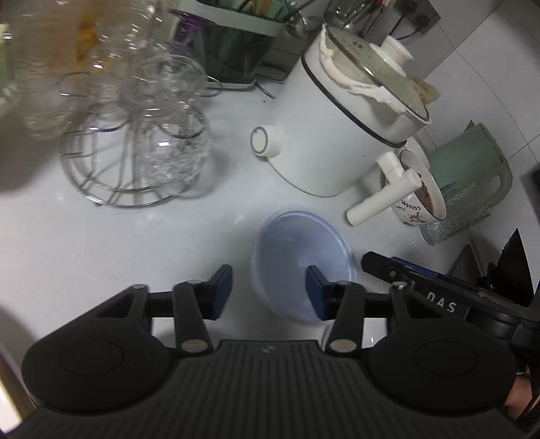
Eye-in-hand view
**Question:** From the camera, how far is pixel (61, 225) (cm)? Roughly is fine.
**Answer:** Looks like 17 centimeters.

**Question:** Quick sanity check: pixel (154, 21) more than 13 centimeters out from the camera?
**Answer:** Yes.

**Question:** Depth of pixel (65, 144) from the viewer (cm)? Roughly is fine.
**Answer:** About 20 centimeters.

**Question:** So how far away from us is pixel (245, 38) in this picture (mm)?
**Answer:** 288 millimeters from the camera.

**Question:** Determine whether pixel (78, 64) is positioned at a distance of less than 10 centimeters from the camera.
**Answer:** No.

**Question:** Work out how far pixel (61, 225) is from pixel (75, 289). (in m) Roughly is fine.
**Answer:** I get 0.06 meters.

